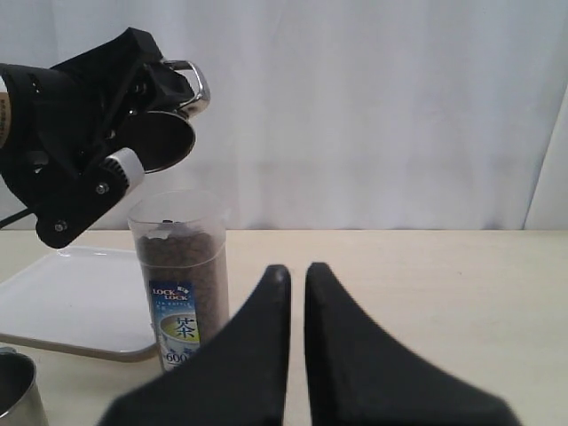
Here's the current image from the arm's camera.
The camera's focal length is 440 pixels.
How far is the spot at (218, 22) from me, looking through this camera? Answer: 616 mm.
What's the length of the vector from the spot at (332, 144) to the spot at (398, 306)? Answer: 271 mm.
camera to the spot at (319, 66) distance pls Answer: 634 mm.
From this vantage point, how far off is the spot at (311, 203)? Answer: 729 mm.
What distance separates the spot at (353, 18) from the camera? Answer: 605 mm.
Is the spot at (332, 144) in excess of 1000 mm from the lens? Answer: No.
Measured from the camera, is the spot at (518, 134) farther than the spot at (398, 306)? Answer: Yes.
